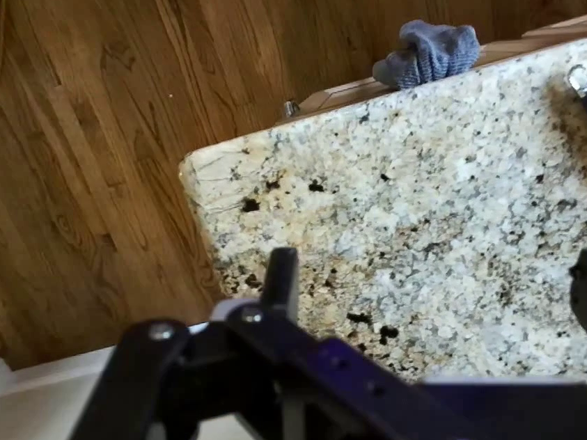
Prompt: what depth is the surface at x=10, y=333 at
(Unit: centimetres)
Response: About 180.2 centimetres.

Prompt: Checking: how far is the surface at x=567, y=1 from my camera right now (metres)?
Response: The surface at x=567, y=1 sits about 1.240 metres away.

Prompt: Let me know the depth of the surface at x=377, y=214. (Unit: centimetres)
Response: 55.9 centimetres, roughly.

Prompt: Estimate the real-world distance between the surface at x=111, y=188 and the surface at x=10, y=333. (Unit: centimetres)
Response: About 65.8 centimetres.

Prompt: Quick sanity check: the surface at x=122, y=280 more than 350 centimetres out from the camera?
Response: No.

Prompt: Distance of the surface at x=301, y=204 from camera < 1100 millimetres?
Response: Yes.

